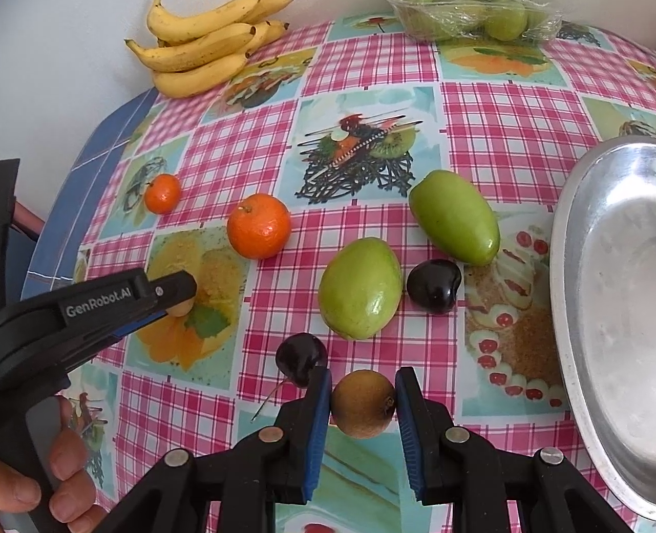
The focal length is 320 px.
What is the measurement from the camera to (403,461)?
0.423ft

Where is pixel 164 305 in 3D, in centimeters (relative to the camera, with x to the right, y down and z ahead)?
(-9.6, 2.1, 16.6)

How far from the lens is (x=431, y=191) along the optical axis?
144mm

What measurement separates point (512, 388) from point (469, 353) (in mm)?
29

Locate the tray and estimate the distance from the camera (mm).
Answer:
(584, 341), 118 mm

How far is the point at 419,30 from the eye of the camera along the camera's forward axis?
0.24 m

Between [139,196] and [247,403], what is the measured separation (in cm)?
26.0

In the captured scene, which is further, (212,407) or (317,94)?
(317,94)

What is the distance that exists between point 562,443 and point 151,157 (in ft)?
1.47

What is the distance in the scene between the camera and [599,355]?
4.43 inches

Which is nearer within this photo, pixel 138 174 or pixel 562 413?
pixel 562 413

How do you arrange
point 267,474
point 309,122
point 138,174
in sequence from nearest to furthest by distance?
1. point 267,474
2. point 309,122
3. point 138,174

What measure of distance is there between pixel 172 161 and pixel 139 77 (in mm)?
354

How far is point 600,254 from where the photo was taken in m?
0.13

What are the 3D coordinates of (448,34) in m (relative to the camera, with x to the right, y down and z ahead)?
(0.109, -0.232, 0.230)

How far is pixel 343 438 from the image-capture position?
0.14 metres

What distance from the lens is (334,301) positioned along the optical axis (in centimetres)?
13.9

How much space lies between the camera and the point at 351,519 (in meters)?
0.12
